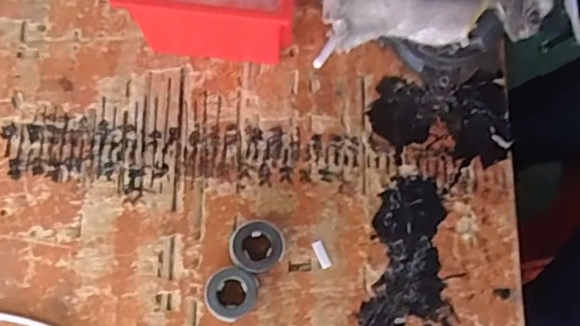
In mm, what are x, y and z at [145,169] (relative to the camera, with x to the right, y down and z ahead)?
(-141, 7, 546)

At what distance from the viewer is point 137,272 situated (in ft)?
1.708

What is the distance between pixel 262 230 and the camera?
510 millimetres

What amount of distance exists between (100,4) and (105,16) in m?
0.015

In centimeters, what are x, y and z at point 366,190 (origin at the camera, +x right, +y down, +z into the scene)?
(7.5, 2.7, 55.0)

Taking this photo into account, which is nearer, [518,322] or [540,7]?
[540,7]

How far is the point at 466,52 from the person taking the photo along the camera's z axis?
21.98 inches

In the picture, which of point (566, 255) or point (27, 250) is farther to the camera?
point (566, 255)

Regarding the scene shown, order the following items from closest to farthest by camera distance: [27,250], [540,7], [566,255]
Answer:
[540,7] → [27,250] → [566,255]

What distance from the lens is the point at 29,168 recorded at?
0.541 m

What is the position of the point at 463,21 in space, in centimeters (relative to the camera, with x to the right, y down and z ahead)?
(15.7, -12.8, 50.7)

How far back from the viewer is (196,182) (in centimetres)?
54.4

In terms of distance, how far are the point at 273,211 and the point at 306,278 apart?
70 millimetres

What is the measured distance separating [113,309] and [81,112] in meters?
0.196

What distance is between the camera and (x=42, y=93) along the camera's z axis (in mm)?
561

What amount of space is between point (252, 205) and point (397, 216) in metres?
0.141

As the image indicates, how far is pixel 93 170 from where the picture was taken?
1.783 ft

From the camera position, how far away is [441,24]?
1.685ft

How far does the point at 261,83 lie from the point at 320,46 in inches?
2.94

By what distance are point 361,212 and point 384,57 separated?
16.8 centimetres

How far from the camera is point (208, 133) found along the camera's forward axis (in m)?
0.557

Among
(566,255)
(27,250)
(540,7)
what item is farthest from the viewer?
(566,255)

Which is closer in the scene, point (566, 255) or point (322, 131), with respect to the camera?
point (322, 131)
